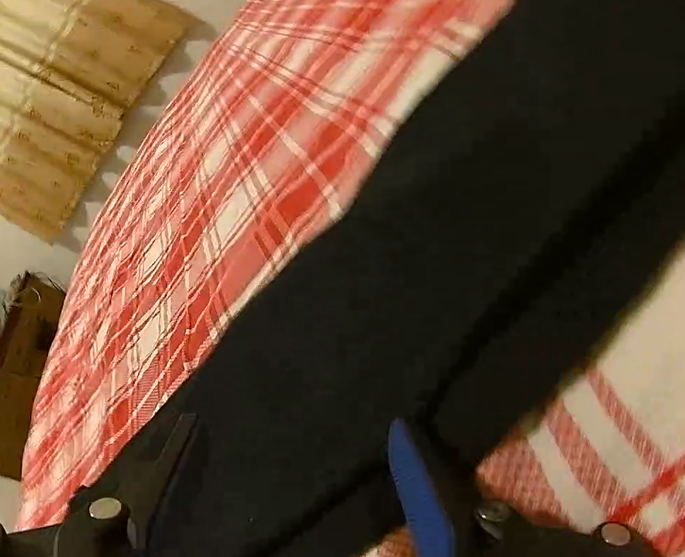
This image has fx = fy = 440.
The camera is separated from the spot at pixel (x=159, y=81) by 197.8 centimeters.
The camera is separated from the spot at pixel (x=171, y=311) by 42.3 centimeters.
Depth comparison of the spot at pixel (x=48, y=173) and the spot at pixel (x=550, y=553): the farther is the spot at pixel (x=48, y=173).
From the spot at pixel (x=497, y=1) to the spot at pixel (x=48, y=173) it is 245.4 centimeters.
